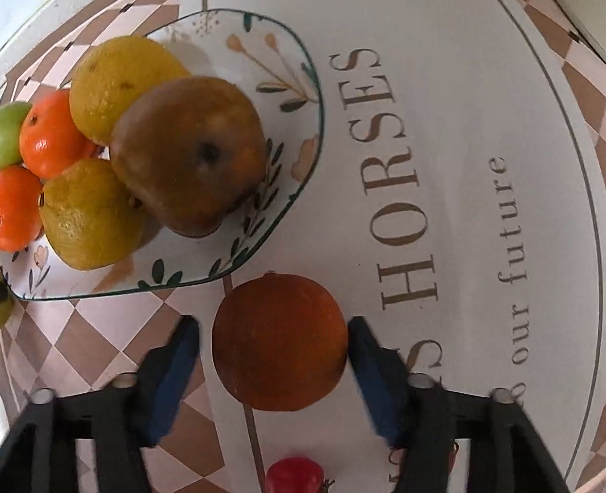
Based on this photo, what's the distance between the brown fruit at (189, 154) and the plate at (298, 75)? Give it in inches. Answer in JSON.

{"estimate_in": 2.8}

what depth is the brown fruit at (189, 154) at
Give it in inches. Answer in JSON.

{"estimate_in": 3.2}

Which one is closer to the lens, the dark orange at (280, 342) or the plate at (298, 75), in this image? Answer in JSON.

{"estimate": "dark orange"}

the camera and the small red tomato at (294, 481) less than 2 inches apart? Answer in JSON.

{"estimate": false}

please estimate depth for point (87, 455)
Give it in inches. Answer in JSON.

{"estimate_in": 6.2}

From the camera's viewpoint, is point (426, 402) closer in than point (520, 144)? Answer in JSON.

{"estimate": true}

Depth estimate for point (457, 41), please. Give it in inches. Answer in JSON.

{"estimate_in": 5.3}

